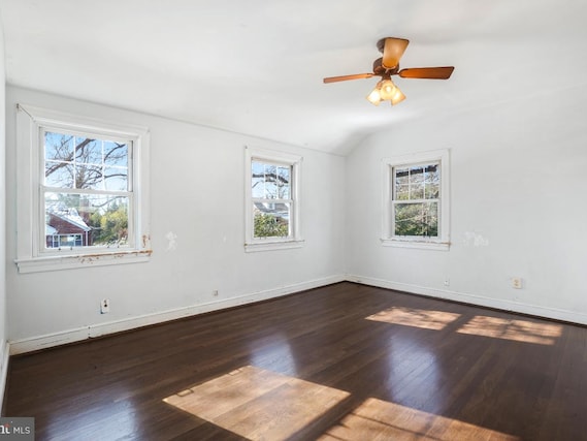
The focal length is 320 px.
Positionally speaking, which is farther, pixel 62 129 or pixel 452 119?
pixel 452 119

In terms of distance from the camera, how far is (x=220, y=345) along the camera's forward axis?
3.13m

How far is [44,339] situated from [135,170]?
1856 mm

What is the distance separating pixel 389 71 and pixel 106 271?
3.40m

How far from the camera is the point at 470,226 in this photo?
4473mm

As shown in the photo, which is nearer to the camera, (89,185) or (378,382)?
(378,382)

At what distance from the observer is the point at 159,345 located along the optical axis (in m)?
3.11

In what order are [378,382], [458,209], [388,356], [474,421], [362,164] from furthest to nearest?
[362,164] > [458,209] > [388,356] > [378,382] > [474,421]

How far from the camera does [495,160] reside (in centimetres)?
425

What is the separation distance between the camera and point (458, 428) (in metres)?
1.91

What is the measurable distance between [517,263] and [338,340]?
262cm

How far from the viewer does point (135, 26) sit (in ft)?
7.80

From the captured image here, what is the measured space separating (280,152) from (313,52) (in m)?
2.23

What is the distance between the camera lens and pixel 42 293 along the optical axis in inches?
119

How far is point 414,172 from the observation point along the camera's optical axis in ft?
17.0

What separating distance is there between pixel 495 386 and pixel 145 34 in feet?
12.2

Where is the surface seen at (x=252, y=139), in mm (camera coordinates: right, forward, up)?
(-598, 4671, 1164)

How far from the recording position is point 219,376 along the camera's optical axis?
8.27 ft

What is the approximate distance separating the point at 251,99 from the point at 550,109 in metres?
3.55

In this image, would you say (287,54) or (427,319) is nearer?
(287,54)

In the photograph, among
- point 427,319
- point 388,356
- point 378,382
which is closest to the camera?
point 378,382

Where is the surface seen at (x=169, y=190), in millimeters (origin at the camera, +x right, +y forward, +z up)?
(-1468, 3825, 355)

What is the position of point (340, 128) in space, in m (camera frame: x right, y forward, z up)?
(0.74, 5.08, 1.44)
